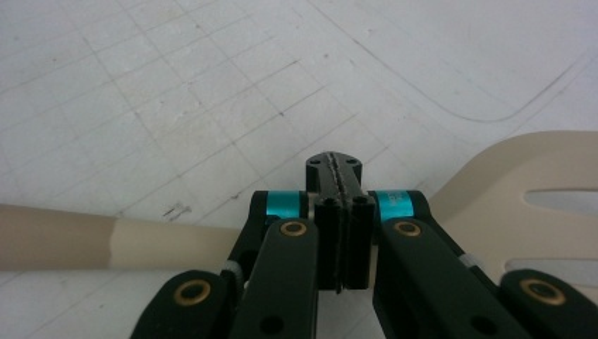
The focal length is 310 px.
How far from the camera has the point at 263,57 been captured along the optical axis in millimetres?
143

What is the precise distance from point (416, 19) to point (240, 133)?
114mm

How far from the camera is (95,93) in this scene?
0.424 feet

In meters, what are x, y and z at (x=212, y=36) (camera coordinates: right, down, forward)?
(-0.042, -0.064, 0.148)

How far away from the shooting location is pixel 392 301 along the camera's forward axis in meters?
0.07

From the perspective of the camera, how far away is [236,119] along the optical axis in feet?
0.41

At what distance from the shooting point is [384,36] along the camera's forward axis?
6.07 inches

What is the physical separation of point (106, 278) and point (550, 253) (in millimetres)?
136

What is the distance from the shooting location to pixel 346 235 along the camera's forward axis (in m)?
0.07

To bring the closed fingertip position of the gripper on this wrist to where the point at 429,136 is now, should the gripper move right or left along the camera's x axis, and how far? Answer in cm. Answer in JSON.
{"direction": "right", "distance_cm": 4.6}

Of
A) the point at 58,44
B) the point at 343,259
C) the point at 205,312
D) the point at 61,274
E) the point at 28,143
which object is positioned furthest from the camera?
the point at 58,44

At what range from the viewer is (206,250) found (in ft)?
0.29

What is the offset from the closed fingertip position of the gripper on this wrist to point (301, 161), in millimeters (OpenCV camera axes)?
(-8, -9, 7)

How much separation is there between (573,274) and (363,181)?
6.9cm

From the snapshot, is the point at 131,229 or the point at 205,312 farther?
the point at 131,229

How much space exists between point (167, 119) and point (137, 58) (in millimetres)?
39

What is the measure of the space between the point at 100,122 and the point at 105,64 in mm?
32

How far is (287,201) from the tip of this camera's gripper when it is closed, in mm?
37

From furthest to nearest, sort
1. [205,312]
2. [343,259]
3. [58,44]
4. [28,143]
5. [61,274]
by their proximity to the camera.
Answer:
[58,44]
[28,143]
[61,274]
[343,259]
[205,312]

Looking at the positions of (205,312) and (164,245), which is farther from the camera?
(164,245)

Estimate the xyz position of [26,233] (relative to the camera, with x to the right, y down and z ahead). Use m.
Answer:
(-0.084, 0.020, 0.094)

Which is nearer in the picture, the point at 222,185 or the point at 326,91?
the point at 222,185

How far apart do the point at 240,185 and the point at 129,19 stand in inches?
4.28

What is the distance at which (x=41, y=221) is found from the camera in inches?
3.78

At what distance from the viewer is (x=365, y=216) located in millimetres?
72

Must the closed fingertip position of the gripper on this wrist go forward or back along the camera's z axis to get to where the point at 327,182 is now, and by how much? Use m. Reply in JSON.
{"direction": "back", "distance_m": 0.032}

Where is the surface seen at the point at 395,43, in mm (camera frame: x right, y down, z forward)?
(48, -63, 152)
